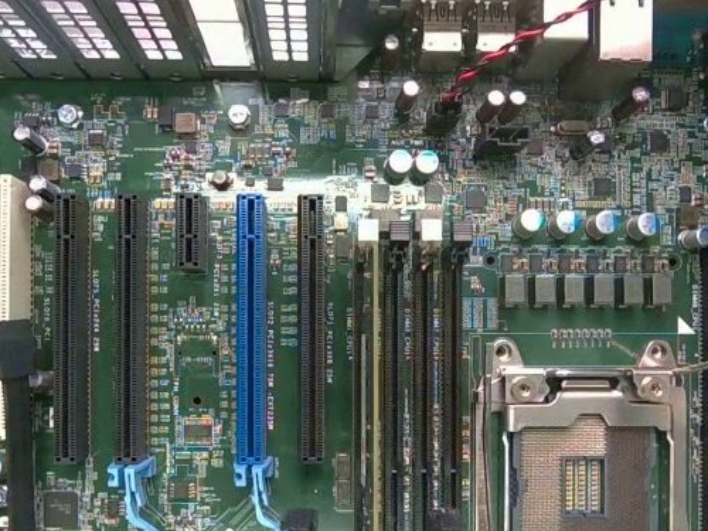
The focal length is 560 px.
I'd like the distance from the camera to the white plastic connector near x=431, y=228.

7.0 inches

